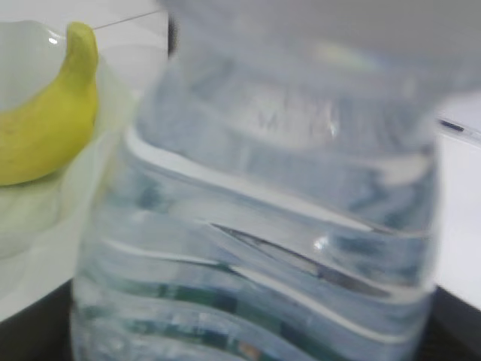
Question: Would the gripper still be short of the yellow banana at (x=46, y=131) after advancing 1 in in the direction it points?
Answer: Yes

Question: How far must the end effector travel sideways and vertically to aim directly at the yellow banana at (x=46, y=131)? I need it in inches.
Answer: 4.0 in left and 0.8 in up.

